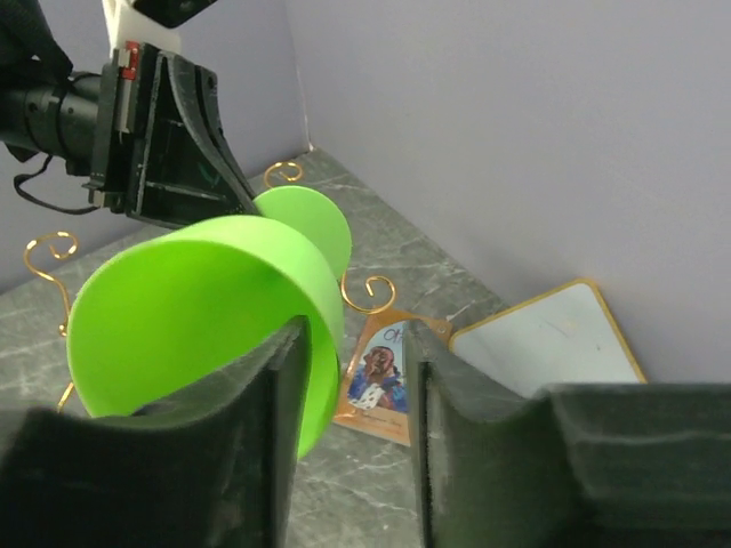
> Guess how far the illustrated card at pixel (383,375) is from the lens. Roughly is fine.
642mm
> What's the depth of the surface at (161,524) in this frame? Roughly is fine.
49mm
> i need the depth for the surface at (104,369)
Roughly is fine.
145mm
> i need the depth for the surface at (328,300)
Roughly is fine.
150mm
